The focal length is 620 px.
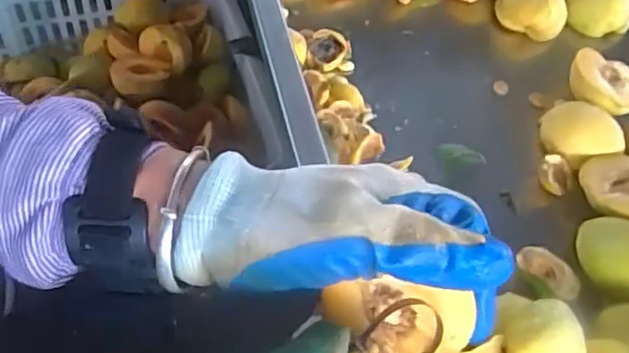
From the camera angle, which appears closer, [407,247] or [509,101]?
[407,247]

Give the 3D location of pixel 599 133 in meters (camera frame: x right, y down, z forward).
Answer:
(0.223, -0.034, 0.497)

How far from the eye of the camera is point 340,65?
1.720 ft

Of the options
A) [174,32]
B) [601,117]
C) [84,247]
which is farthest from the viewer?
[174,32]

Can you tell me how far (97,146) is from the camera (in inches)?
10.20

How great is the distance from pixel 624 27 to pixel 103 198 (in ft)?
1.754

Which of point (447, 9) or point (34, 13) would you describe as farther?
point (34, 13)

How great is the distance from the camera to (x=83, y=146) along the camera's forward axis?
0.846ft

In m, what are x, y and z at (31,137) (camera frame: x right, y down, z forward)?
(-0.119, -0.016, 0.255)

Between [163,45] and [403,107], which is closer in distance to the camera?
[403,107]

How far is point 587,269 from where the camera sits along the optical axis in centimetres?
44.2

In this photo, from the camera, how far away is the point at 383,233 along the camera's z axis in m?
0.227

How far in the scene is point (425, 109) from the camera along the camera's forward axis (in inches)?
20.56

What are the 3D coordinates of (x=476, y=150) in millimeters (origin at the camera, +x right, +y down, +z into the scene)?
(126, -21, 493)

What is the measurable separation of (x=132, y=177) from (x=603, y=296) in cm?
33.7

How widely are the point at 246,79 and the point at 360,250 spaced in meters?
0.502

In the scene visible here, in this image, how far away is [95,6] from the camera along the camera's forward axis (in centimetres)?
78.3

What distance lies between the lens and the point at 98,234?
251 millimetres

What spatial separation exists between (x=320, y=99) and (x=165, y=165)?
23.6 cm

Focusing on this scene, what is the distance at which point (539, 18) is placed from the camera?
571mm

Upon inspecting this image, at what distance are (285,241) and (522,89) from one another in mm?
391

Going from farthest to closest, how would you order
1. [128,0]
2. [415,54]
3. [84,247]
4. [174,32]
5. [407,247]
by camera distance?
[128,0], [174,32], [415,54], [84,247], [407,247]

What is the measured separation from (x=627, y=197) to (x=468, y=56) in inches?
7.33
